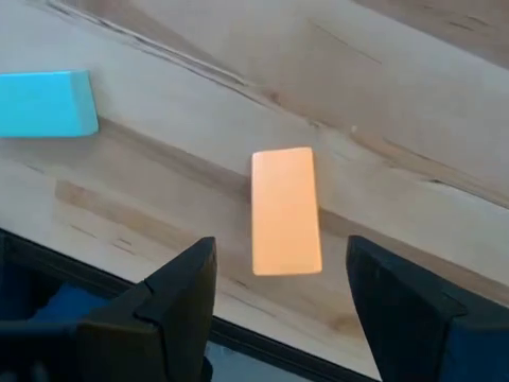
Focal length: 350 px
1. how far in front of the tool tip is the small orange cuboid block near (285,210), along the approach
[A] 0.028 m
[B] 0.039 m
B
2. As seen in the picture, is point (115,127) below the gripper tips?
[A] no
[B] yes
A
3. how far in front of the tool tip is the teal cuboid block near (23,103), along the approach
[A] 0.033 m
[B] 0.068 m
B
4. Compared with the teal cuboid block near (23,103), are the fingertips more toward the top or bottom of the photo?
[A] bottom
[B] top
A
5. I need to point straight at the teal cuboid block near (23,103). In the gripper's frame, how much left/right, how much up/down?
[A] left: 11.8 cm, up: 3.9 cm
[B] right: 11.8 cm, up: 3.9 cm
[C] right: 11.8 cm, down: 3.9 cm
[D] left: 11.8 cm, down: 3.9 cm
A
